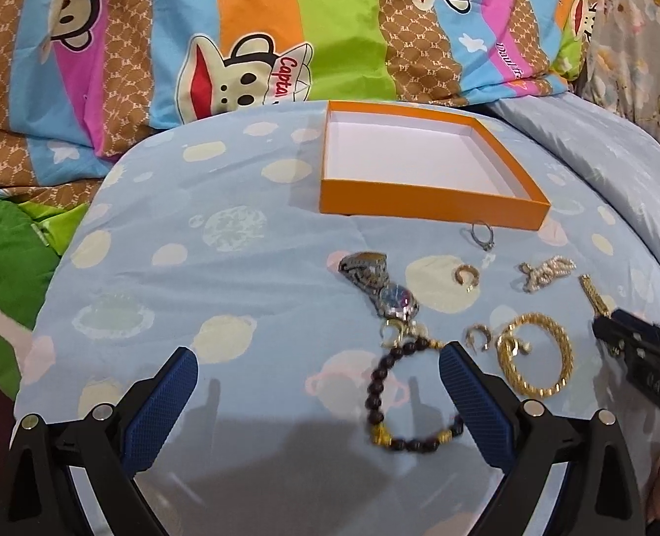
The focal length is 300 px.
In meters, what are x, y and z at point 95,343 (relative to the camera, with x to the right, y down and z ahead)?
(-0.151, 0.051, 0.149)

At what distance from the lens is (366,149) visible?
1.028 ft

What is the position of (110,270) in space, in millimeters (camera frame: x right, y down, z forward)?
(-170, 3, 191)

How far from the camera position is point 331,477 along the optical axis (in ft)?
0.38

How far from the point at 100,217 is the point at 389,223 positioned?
271mm

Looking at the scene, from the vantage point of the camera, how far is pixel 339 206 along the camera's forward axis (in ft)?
0.75

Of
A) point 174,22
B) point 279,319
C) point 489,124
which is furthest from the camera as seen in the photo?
point 489,124

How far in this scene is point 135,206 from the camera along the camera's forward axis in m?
0.24

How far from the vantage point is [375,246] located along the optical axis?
0.21m

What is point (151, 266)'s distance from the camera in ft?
0.64

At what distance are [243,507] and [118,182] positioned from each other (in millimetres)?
337

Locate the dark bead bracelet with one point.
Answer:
[407, 397]

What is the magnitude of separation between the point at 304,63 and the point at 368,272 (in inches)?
15.21

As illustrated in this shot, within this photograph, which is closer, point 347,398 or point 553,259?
point 347,398

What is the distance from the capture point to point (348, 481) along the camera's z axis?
4.52 inches

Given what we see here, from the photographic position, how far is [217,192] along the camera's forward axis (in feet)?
0.84

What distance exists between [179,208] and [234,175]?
0.212 feet

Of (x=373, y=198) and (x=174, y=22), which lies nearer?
(x=373, y=198)
